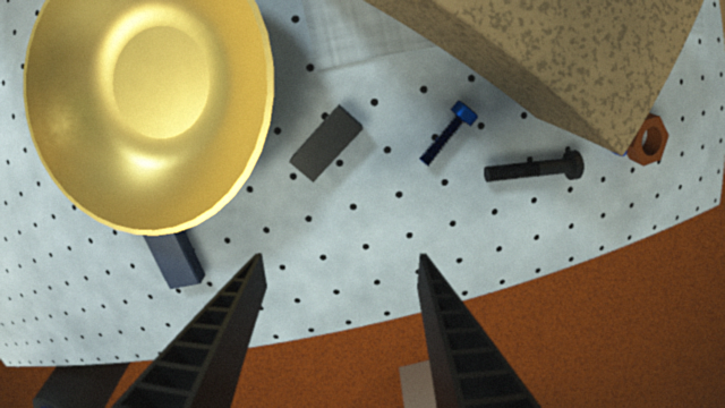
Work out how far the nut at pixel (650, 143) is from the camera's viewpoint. Approximately 21.0 centimetres.
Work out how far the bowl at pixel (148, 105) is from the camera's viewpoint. Approximately 19.7 centimetres.
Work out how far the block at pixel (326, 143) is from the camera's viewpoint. Approximately 20.1 centimetres.
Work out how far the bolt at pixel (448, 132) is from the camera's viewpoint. Approximately 20.4 centimetres.
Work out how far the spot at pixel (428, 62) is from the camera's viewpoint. Approximately 19.8 centimetres.
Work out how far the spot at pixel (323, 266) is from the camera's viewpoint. Approximately 24.6 centimetres.
